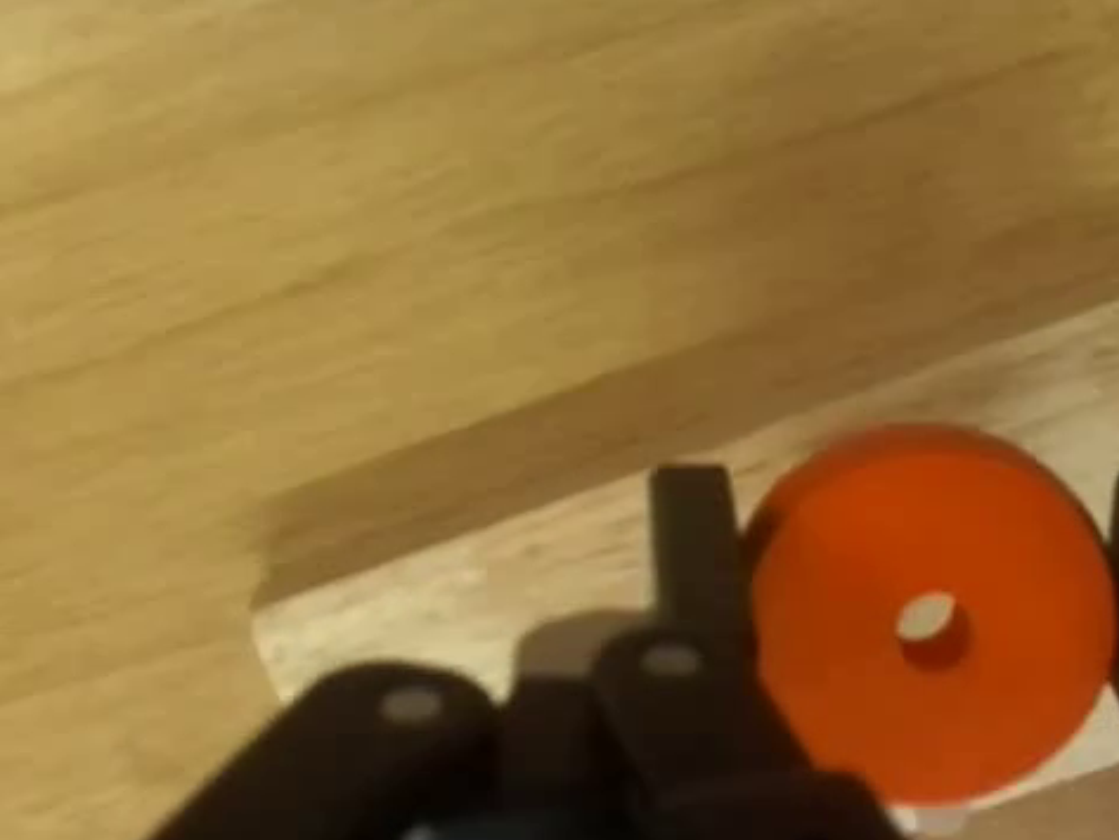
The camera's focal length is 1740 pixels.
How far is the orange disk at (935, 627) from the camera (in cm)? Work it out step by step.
Actual size ~ 3.7 cm
Endpoints: (908, 423), (960, 815)
Apparent size = sqrt((960 - 908)**2 + (815 - 423)**2) = 395 px
Depth = focal length * actual size / apparent size = 1740 * 3.7 / 395 = 16.3 cm
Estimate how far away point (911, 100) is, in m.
0.20
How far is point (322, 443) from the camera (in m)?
0.21
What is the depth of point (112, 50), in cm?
19.5
